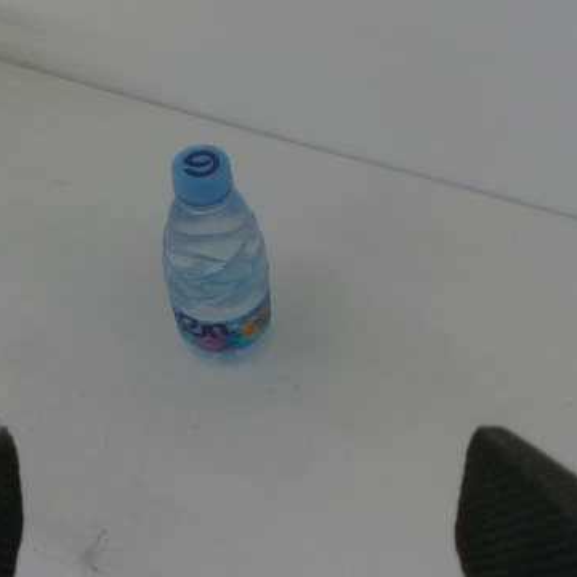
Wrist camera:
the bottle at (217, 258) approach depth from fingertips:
29 cm
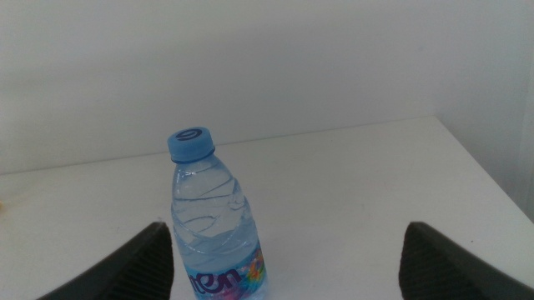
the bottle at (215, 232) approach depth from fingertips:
14 cm
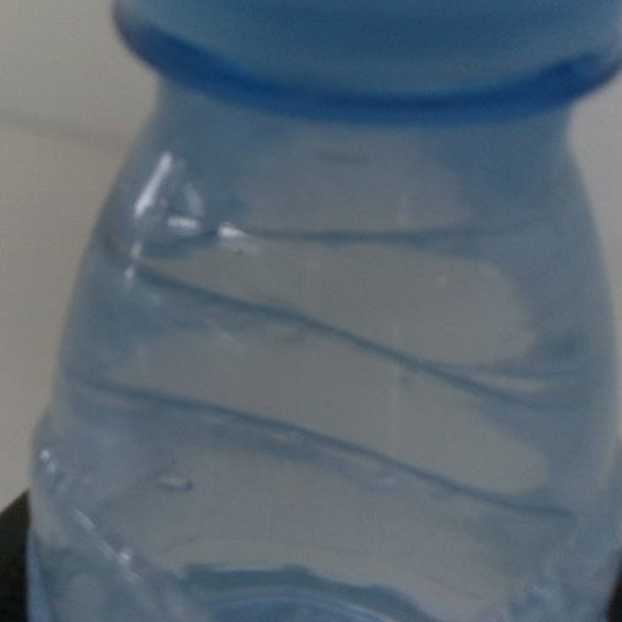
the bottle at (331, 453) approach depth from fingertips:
13 cm
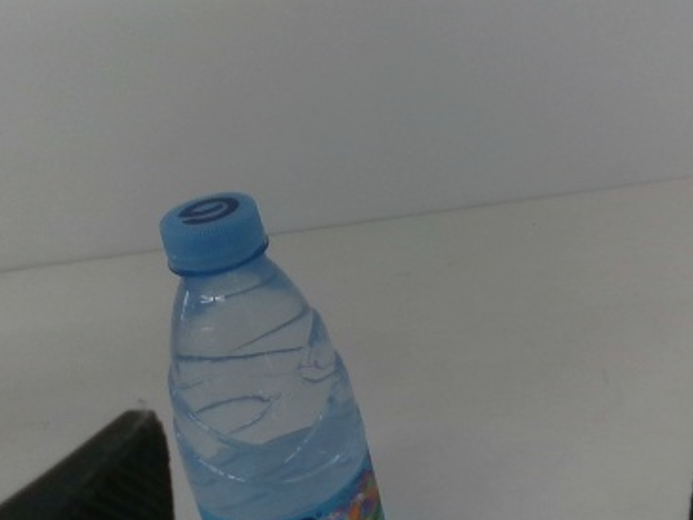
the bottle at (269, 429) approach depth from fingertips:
14 cm
